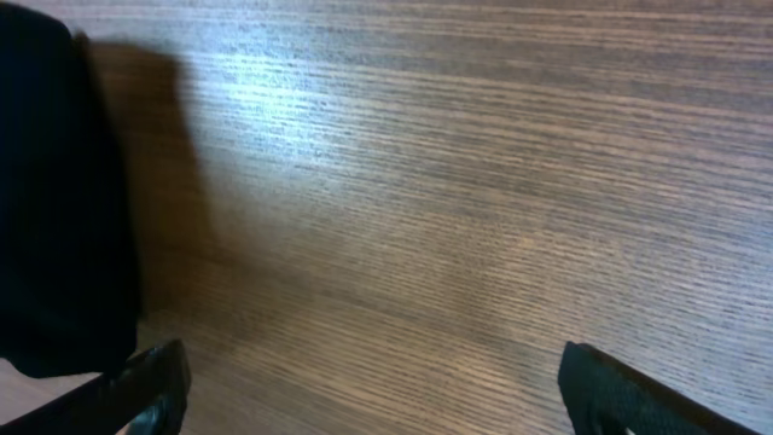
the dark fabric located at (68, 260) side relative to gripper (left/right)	left
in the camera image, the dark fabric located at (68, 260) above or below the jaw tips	above
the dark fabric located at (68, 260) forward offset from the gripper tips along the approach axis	8 centimeters
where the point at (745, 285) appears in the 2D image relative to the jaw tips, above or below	above
